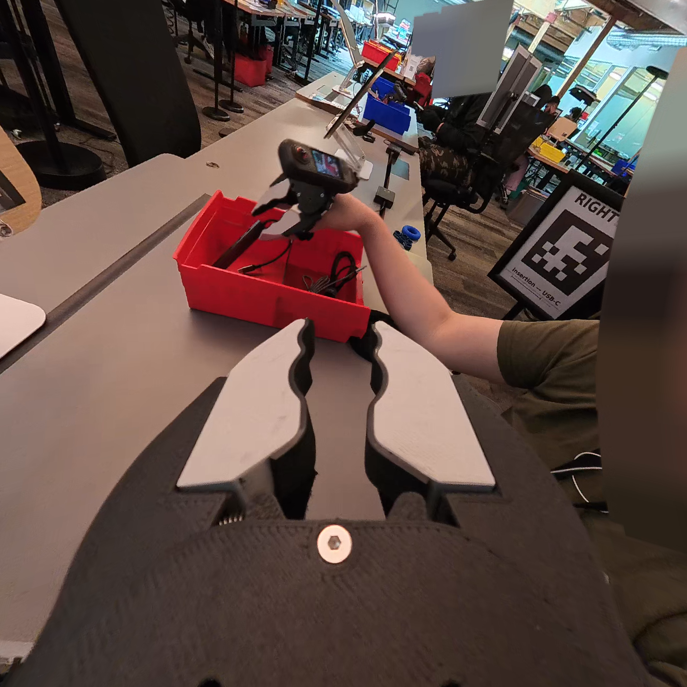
How far apart, point to point, are the framed marker sign at x=557, y=256 and the grey table at x=111, y=371? Answer in a sentence. -> The framed marker sign at x=557, y=256 and the grey table at x=111, y=371 sit about 37.3 inches from each other.
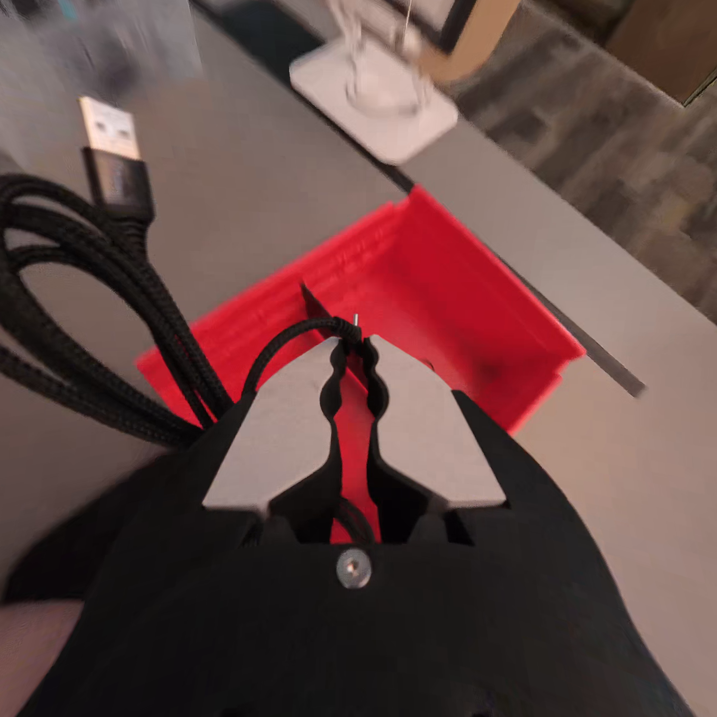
How far apart, point to point, are the bench at x=232, y=217 and pixel x=399, y=239? Answer in a sentence. -> The bench at x=232, y=217 and pixel x=399, y=239 sit about 8.2 inches from each other.
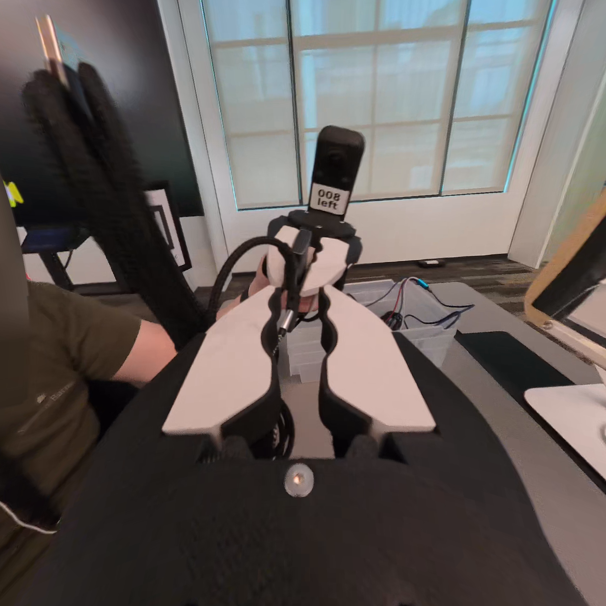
How far apart, point to point, are the metal-ended plug at x=52, y=49 and pixel x=574, y=370? Answer in a sentence. -> The metal-ended plug at x=52, y=49 and pixel x=574, y=370 sit about 27.5 inches from each other.
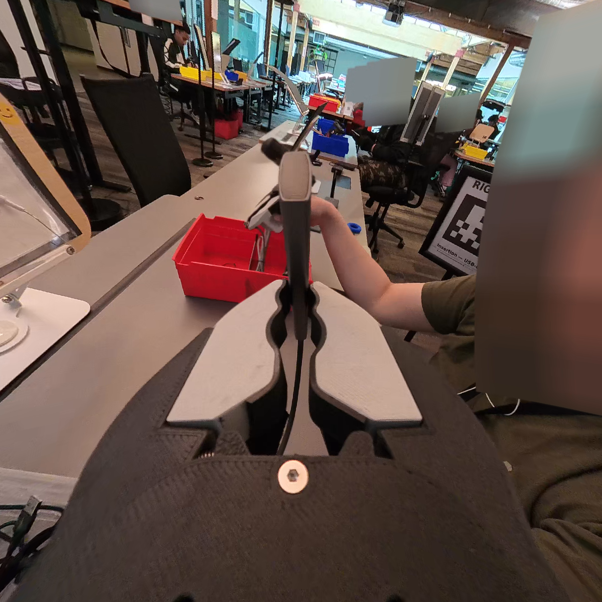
How far apart, point to point, are pixel x=330, y=199 and the red bin at x=214, y=270? Answer in a sentence. -> Pixel x=330, y=199 and the red bin at x=214, y=270 sit about 35.5 inches from each other.
